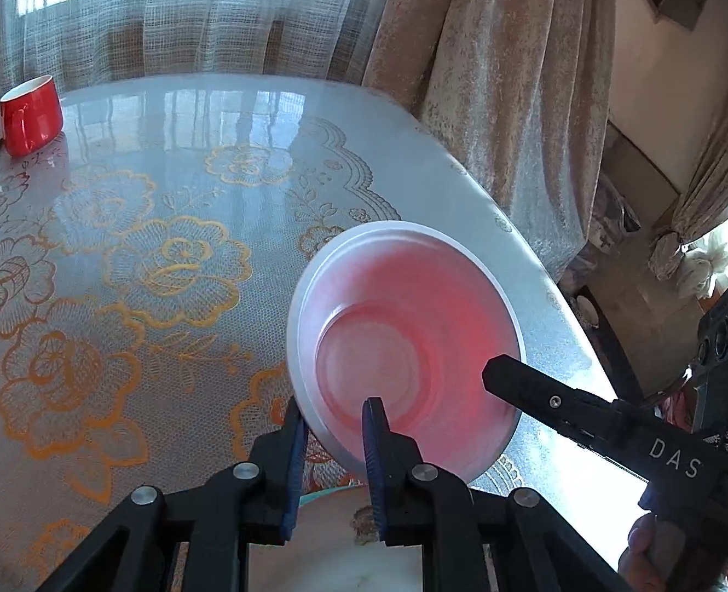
spatial distance the bowl at (x=406, y=341) to the table at (x=129, y=241):
21.7 cm
the table at (x=129, y=241) vs the point at (x=145, y=460) farther:
the table at (x=129, y=241)
the point at (x=547, y=370) minus the bowl at (x=406, y=341) depth:
9.0 cm
camera-to-point at (x=483, y=527) distance:
6.2 cm
the point at (x=227, y=308) camera range:
20.9 cm
the point at (x=418, y=504) depth from viewpoint:
6.9 cm
closer one (the point at (x=74, y=170), the point at (x=489, y=47)):
the point at (x=74, y=170)
